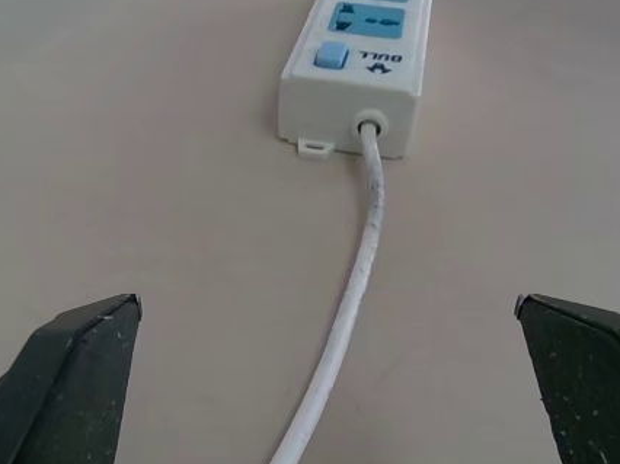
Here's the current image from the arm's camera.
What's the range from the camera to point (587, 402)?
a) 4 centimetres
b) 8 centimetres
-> b) 8 centimetres
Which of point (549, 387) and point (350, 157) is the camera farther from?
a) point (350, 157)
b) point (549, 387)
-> a) point (350, 157)
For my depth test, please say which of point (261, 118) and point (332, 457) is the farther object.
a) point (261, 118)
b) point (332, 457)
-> a) point (261, 118)
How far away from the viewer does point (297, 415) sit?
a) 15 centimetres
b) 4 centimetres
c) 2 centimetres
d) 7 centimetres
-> a) 15 centimetres
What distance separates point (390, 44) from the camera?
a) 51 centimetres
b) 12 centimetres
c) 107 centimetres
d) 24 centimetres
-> d) 24 centimetres
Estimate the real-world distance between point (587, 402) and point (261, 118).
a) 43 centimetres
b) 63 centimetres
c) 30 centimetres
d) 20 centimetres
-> d) 20 centimetres
